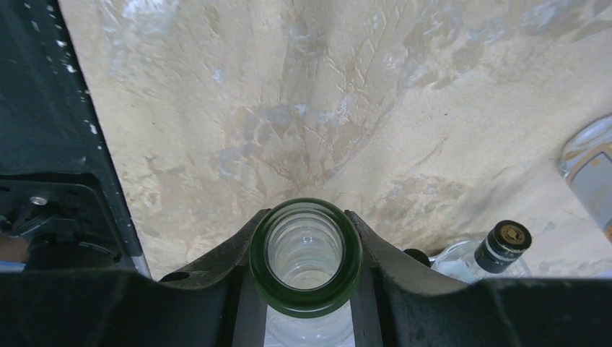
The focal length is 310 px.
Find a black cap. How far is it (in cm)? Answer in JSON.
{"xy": [506, 242], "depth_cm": 25.5}
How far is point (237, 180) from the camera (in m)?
0.250
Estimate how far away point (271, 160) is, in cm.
23.5
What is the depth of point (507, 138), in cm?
24.0
